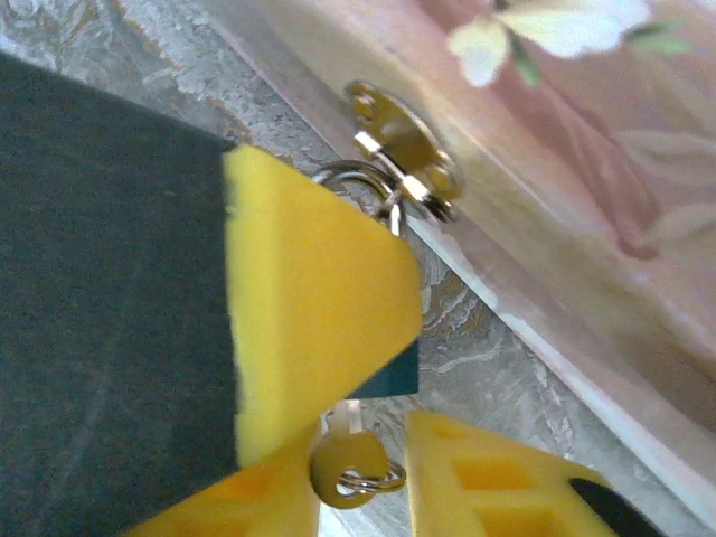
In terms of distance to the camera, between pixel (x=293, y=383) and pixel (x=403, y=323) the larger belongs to pixel (x=403, y=323).
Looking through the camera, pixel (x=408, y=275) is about 0.073 m away.
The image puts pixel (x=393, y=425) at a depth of 0.133 m.
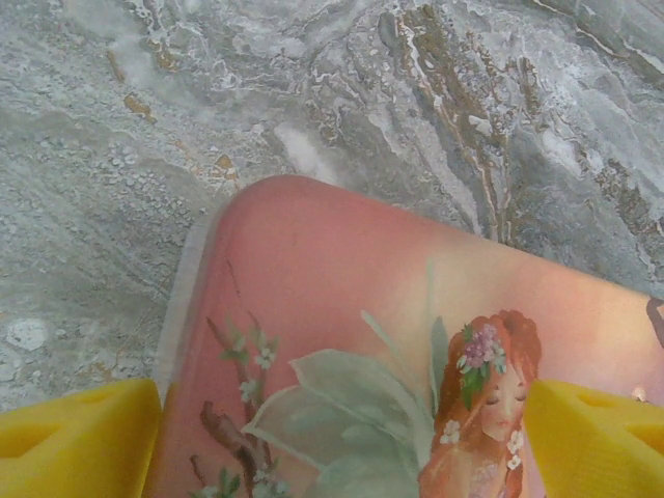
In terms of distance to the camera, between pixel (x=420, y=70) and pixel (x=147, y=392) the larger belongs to pixel (x=420, y=70).
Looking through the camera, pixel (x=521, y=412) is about 0.103 m away.
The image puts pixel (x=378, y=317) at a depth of 0.083 m.
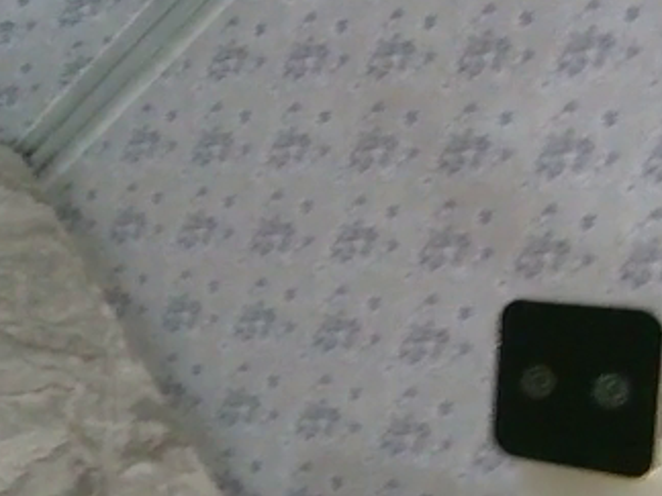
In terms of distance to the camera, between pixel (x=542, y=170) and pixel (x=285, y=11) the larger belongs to pixel (x=285, y=11).
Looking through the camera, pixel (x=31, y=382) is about 0.630 m away.
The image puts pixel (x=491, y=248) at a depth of 0.710 m.
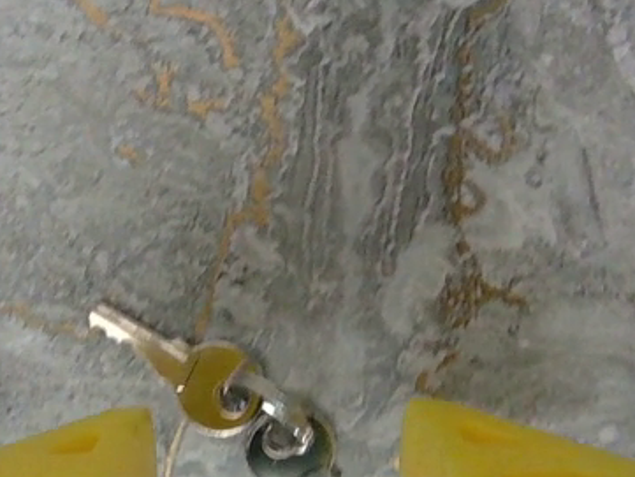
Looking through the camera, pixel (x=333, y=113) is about 0.096 m away.
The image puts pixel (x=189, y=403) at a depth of 0.110 m.
